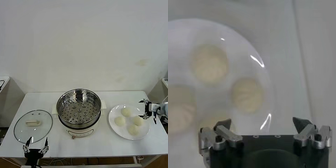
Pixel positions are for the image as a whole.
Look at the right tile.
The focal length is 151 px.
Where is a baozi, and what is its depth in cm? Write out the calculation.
Position in the image: (209, 61)
Edges: (205, 82), (214, 45)
Span in the image = √((214 - 205)² + (82 - 45)²) = 38 px
Real span ≈ 8.6 cm
Distance from the camera = focal length × real span / span in the image = 151 × 8.6 / 38 = 34.2 cm
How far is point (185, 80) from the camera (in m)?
0.294
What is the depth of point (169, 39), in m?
0.276
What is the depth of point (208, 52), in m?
0.327
